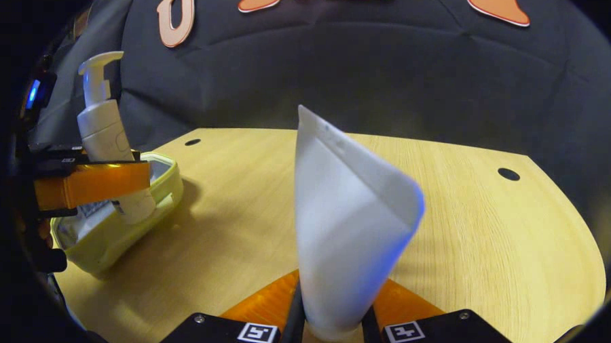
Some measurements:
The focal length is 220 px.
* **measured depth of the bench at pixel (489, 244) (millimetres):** 190
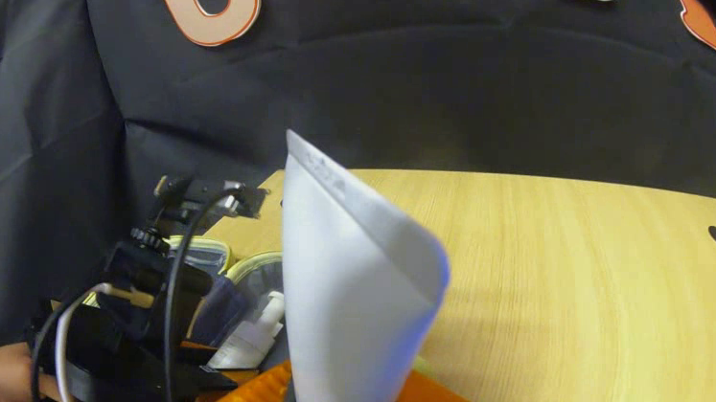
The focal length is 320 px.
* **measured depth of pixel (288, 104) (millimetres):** 544
